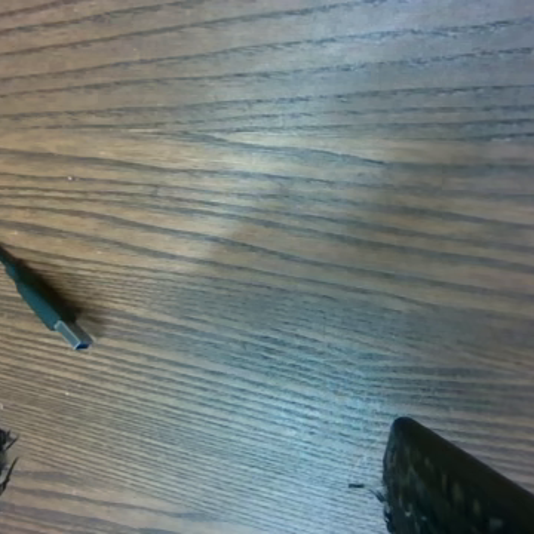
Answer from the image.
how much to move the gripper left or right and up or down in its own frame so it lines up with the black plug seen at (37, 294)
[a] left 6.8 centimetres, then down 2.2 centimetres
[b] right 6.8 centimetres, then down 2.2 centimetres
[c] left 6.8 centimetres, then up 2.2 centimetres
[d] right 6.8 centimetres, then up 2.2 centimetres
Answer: a
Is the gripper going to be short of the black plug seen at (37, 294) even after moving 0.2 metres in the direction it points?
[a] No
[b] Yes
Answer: a
